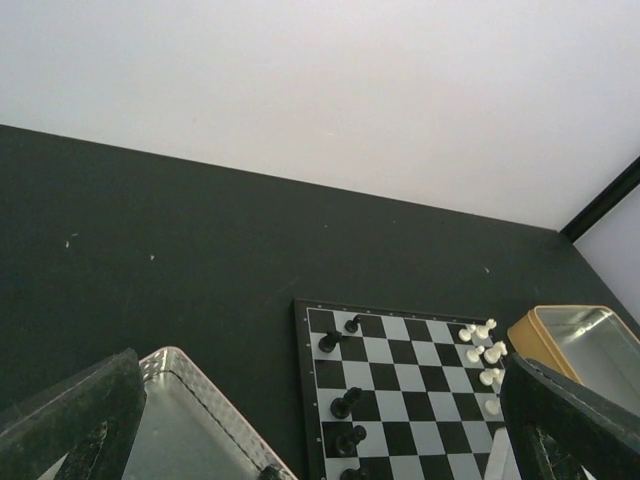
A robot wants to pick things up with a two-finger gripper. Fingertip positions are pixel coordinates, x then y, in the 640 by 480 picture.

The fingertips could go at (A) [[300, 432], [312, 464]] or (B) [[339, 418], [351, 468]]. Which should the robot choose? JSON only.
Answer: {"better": "B", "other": "misses"}

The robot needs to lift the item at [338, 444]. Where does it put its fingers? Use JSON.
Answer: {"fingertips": [[334, 427], [359, 460]]}

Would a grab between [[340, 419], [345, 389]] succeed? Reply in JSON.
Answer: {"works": true}

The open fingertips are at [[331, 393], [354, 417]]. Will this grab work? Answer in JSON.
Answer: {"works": true}

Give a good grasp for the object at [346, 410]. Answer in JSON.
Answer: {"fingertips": [[328, 391], [356, 421]]}

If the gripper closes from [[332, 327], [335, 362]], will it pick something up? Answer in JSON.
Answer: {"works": true}

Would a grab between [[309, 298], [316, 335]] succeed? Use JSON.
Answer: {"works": false, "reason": "finger_hits_object"}

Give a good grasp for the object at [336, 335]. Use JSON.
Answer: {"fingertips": [[301, 337], [353, 347]]}

